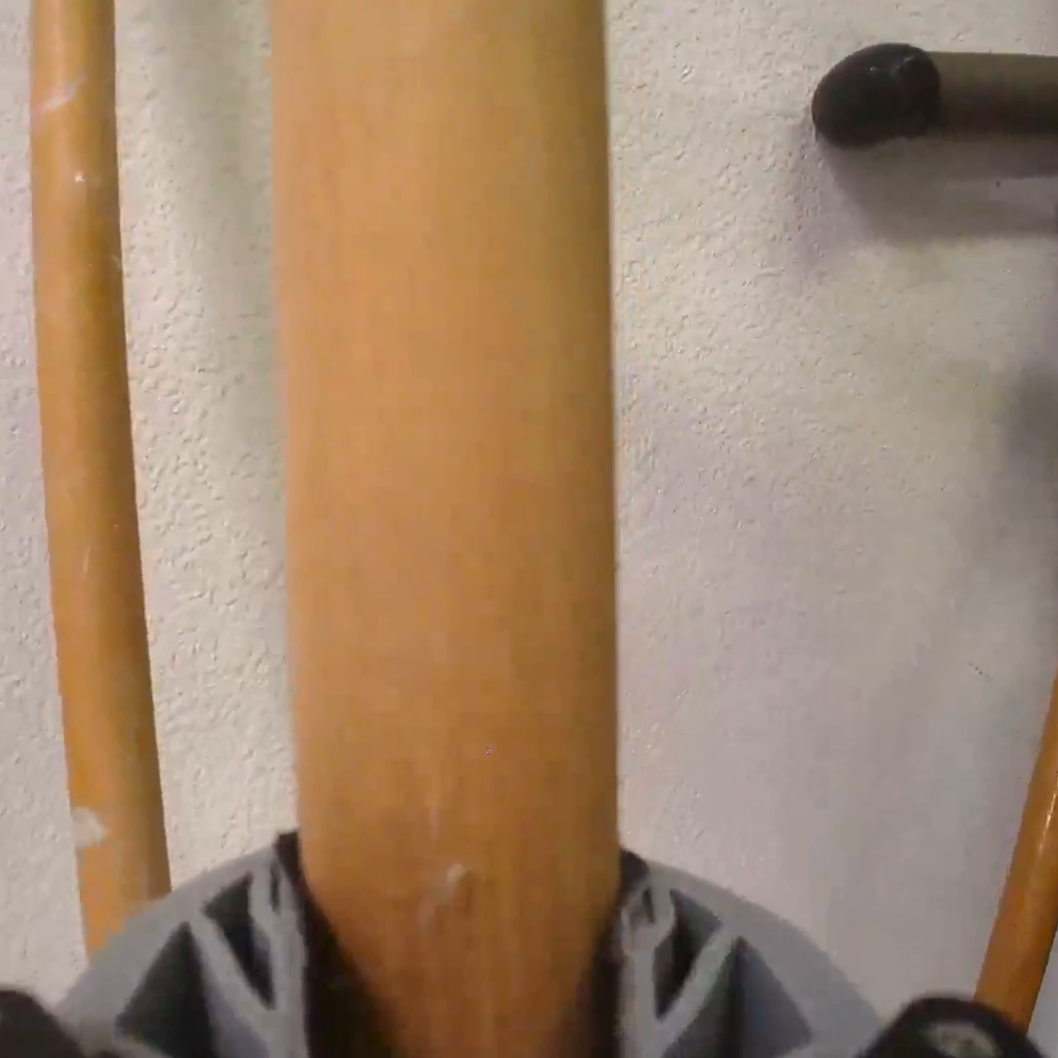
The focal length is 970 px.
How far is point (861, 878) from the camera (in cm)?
45.8
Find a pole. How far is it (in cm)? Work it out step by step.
Pixel: (430, 284)
Edges: (284, 401), (614, 392)
Size in pixels = √((614 - 284)² + (401 - 392)²) = 330 px
Physical size ≈ 3.4 cm
Distance = focal length × physical size / size in pixels = 970 × 3.4 / 330 = 10.0 cm
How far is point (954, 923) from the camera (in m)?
0.480
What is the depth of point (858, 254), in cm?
40.7
